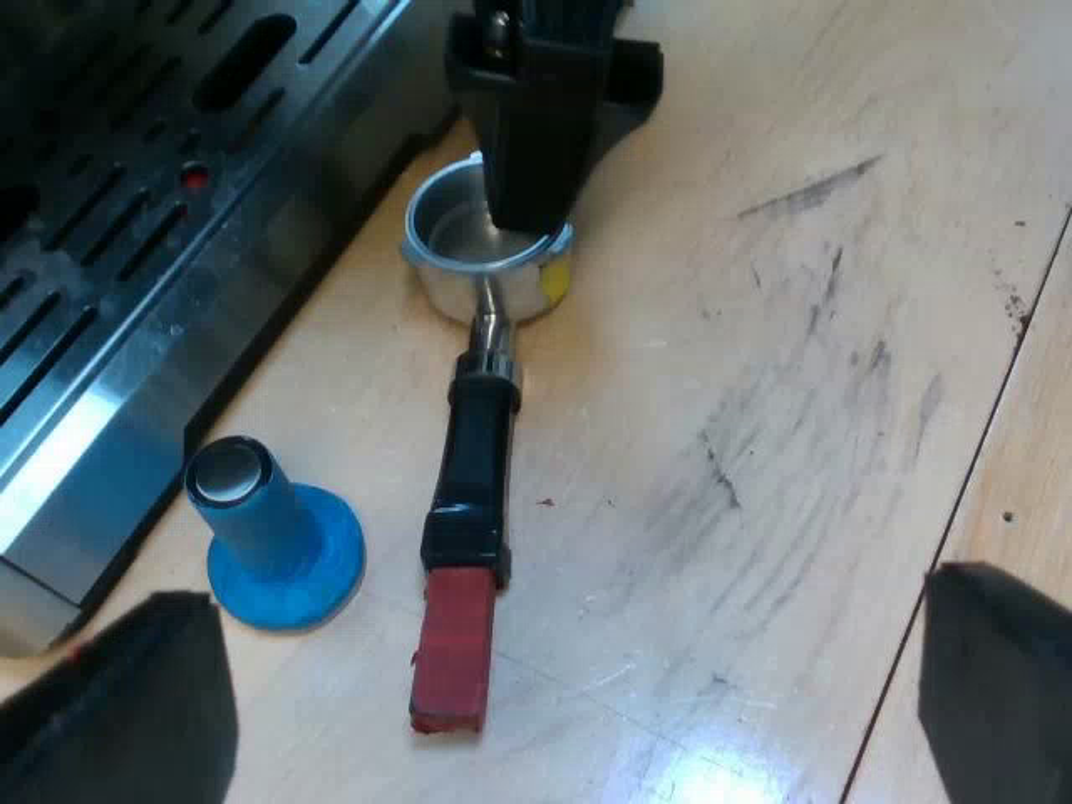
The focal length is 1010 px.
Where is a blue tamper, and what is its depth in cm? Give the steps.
Position in the image: (288, 545)
Edges: (210, 547), (352, 511)
Apparent size = √((352 − 210)² + (547 − 511)²) = 146 px
Physical size ≈ 4.7 cm
Depth = focal length × physical size ÷ apparent size = 1010 × 4.7 ÷ 146 = 32.5 cm
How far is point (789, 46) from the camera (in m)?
0.458
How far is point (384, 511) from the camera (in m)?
0.355
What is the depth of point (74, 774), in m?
0.085
